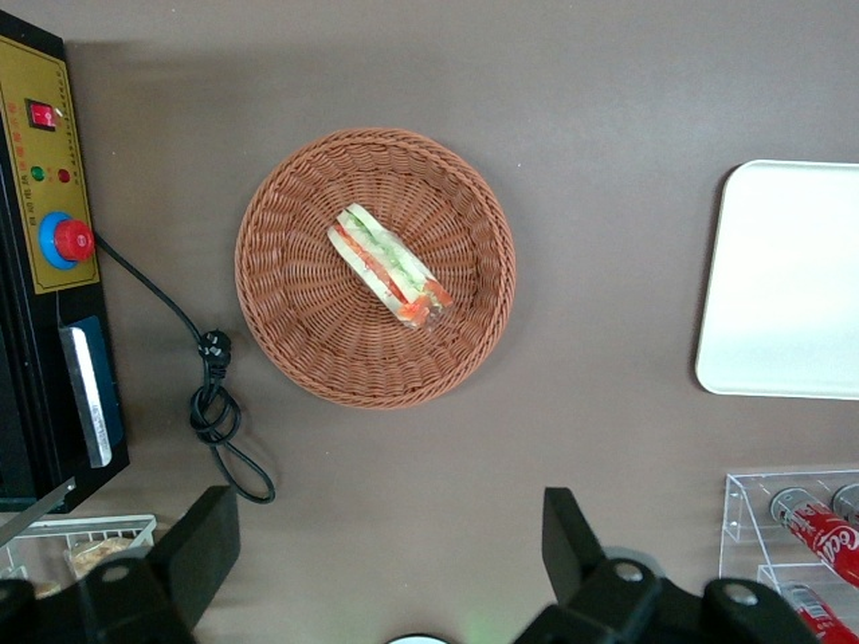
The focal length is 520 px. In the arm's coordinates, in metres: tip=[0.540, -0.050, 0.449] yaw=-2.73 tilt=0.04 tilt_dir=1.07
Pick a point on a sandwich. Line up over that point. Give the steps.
Sandwich: at (388, 266)
Going straight down, the gripper lands at: (429, 311)
Gap right in the picture: about -0.038 m
Gap up in the picture: about 0.047 m
Picture right, in the arm's axes = (cos(yaw), sin(yaw)) = (cos(-2.73), sin(-2.73)) = (-0.916, -0.400)
Picture up, in the arm's axes = (-sin(yaw), cos(yaw)) = (0.400, -0.916)
Move = gap right * picture right + gap up * picture up = -0.038 * (-0.916, -0.400) + 0.047 * (0.400, -0.916) = (0.054, -0.028) m
Goal = tip + move = (0.540, -0.050) + (0.054, -0.028) = (0.594, -0.078) m
Distance to move = sqrt(0.054^2 + (-0.028)^2) = 0.061 m
Already lined up (within 0.02 m)? 0.061 >= 0.02, so no
